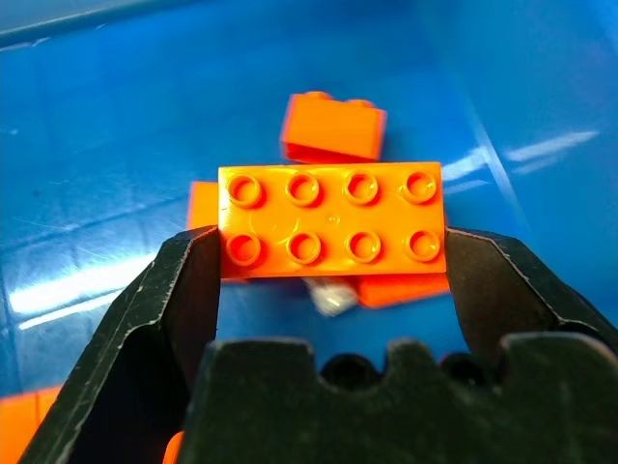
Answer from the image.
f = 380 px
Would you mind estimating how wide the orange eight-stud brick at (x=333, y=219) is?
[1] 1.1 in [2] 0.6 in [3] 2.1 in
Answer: [1] 1.1 in
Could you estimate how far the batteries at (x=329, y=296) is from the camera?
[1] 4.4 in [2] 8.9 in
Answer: [1] 4.4 in
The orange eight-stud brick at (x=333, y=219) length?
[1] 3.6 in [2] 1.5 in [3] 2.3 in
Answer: [3] 2.3 in
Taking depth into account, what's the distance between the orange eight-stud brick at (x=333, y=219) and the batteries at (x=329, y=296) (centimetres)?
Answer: 2.5 cm.
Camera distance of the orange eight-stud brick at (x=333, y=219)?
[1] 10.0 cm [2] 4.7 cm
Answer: [1] 10.0 cm
